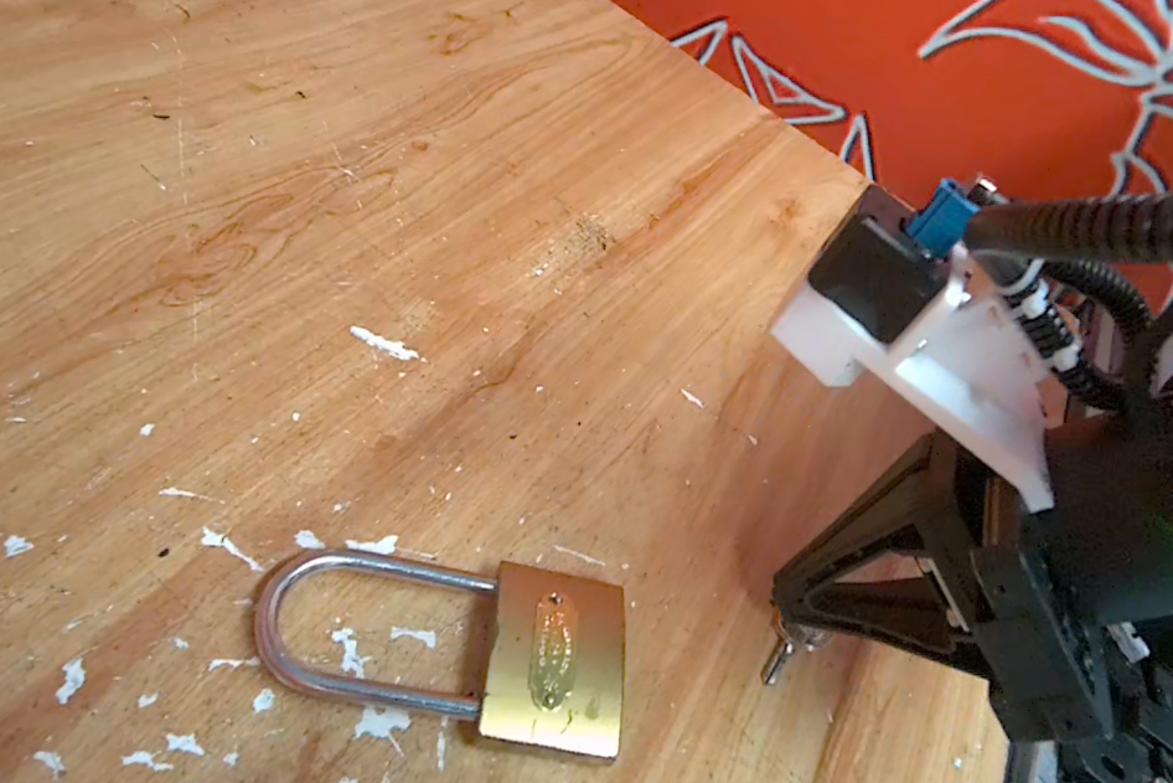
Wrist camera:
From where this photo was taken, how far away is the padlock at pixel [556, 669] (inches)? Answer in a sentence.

The padlock at pixel [556, 669] lies at roughly 11 inches from the camera.

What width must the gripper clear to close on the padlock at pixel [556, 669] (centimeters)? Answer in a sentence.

Edge to edge, the padlock at pixel [556, 669] spans 5 centimeters.

